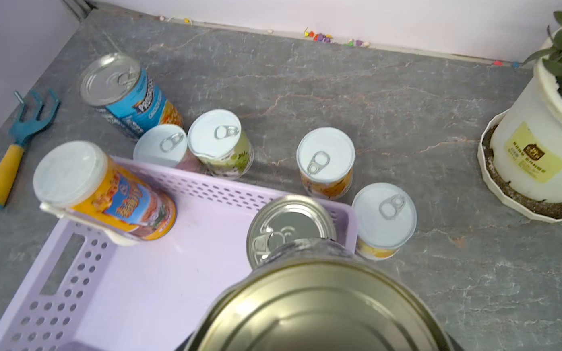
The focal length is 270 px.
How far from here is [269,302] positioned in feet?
0.239

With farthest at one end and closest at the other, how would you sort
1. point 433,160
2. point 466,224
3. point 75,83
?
1. point 75,83
2. point 433,160
3. point 466,224

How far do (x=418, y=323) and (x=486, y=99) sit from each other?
1.532 ft

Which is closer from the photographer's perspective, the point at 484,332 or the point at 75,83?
the point at 484,332

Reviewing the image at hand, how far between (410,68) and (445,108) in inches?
3.68

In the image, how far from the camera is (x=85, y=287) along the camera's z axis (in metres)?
0.368

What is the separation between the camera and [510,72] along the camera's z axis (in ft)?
1.360

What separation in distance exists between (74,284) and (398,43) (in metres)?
0.582

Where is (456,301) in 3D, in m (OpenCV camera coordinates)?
(0.211, 0.141, 0.293)

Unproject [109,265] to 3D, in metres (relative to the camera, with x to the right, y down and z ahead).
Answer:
(-0.230, 0.117, 0.395)

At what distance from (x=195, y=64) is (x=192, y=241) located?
322mm

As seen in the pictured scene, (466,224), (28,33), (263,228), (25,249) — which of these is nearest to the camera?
(263,228)

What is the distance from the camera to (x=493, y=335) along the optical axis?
0.271 metres

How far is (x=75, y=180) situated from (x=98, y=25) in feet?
1.644

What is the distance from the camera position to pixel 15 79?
0.624 m

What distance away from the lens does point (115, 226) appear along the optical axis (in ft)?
1.109

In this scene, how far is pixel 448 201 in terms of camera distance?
0.345 m

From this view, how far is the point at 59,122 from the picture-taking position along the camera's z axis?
0.539 meters

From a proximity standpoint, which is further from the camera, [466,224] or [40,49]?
[40,49]

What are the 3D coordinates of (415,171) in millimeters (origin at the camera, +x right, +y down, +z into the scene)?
(197, -5, 373)

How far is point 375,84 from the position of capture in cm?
45.3

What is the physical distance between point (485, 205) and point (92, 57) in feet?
2.437

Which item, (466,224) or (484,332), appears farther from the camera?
(466,224)
